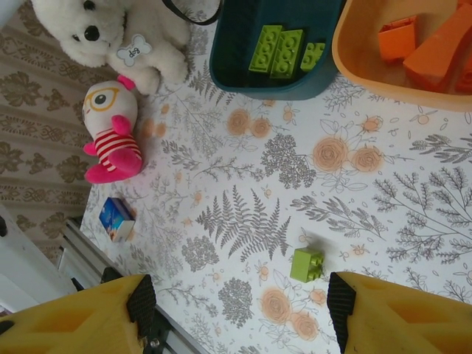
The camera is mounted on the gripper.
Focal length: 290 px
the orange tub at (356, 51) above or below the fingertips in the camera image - above
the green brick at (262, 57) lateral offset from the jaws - right: 3.5cm
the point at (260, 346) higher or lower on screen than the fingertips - lower
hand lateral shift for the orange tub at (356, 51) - right: 12.4cm
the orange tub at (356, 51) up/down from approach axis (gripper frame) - up: 6.4cm
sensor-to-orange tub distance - 29.7cm
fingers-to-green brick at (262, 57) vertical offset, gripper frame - up: 5.4cm
